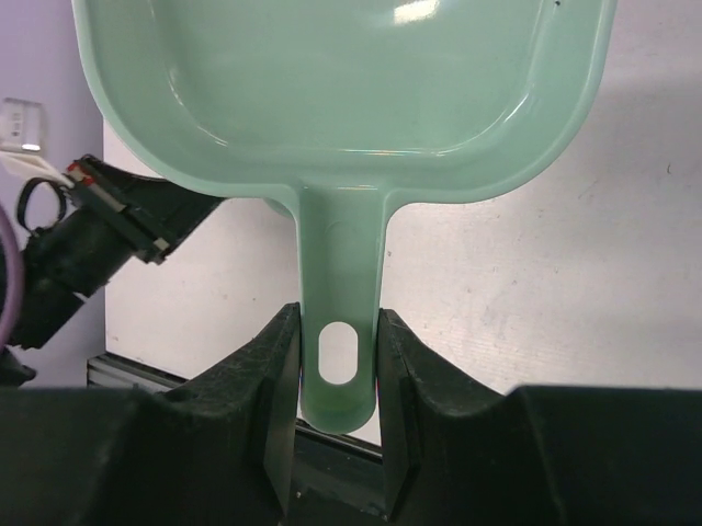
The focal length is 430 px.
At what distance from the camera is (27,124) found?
0.318 meters

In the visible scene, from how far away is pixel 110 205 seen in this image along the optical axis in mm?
335

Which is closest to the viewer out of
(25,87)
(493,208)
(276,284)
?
(493,208)

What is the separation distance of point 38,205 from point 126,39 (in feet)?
2.323

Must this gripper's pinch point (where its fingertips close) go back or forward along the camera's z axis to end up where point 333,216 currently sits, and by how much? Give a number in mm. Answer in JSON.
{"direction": "back", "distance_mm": 24}

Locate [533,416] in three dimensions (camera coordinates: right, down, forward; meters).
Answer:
(0.014, 0.012, 0.033)

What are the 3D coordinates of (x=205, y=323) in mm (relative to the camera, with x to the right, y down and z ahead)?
(-206, 90, 621)

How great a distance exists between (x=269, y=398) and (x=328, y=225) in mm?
60

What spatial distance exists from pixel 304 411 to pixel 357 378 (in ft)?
0.065

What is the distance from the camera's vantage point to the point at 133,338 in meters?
0.712

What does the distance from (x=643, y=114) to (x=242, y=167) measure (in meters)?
0.359

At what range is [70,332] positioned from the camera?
742 mm

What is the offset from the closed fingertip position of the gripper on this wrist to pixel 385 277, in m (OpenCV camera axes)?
(0.043, -0.001, 0.324)

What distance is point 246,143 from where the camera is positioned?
140mm

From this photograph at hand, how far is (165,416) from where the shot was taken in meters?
0.041

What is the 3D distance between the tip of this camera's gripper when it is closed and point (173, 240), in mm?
258

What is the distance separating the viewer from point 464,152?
14.2cm

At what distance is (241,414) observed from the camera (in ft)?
0.200

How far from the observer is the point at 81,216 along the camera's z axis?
1.094 ft

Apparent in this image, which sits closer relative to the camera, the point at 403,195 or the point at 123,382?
the point at 403,195

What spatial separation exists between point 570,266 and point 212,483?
392 millimetres

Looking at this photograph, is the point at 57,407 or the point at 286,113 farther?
the point at 286,113

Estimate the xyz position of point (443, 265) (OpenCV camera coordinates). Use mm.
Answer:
(97, 4, 440)

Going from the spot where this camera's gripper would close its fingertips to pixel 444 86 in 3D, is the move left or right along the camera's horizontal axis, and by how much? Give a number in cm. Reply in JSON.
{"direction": "right", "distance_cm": 3.4}

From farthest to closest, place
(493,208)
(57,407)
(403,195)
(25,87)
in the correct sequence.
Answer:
1. (25,87)
2. (493,208)
3. (403,195)
4. (57,407)

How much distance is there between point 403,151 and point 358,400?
82mm

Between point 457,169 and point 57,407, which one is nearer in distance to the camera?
point 57,407
